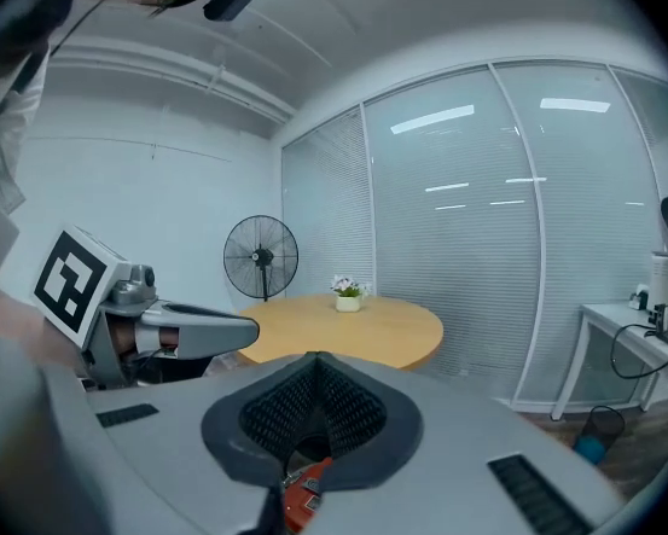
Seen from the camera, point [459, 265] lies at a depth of 1.0 m.
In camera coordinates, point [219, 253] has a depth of 1.6 m.
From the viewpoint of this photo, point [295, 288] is 1.9 m away.
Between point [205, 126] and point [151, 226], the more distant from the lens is point [205, 126].
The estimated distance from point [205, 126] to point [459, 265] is 2.7 m.
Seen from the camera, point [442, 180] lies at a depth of 1.0 m.
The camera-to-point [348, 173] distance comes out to 1.4 m.
